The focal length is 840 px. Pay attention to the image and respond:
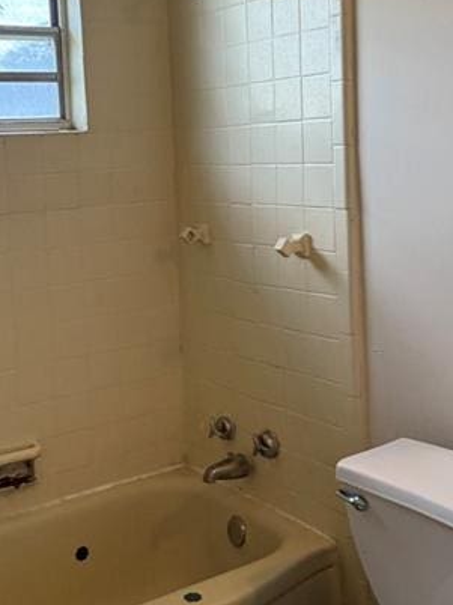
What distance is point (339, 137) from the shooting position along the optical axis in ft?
6.73

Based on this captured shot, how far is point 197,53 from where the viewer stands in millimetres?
2451

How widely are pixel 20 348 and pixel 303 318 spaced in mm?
819

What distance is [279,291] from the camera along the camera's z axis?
2323 mm

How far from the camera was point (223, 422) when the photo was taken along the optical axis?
2558mm

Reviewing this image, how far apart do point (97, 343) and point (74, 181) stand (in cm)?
50

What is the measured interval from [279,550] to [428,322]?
74cm

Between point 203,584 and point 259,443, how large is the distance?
0.46 metres

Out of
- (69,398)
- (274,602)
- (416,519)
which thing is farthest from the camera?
(69,398)

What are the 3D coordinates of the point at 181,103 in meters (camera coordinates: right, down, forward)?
(-0.14, -0.62, 2.56)

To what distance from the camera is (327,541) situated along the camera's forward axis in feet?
7.44

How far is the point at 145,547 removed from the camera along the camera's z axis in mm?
2614

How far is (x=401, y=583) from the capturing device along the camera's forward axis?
1.82 metres

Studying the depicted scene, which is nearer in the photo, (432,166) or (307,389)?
(432,166)

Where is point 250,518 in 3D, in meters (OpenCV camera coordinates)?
(0.06, 0.61, 2.44)

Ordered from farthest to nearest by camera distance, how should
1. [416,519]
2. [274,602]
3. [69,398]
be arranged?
1. [69,398]
2. [274,602]
3. [416,519]

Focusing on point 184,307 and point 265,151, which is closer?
point 265,151

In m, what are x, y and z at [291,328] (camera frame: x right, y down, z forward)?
(0.17, 0.07, 2.31)

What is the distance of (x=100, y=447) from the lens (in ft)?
8.53

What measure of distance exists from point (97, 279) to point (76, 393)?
1.15 feet

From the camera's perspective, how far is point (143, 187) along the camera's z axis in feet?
8.45

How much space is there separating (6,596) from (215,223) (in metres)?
1.21
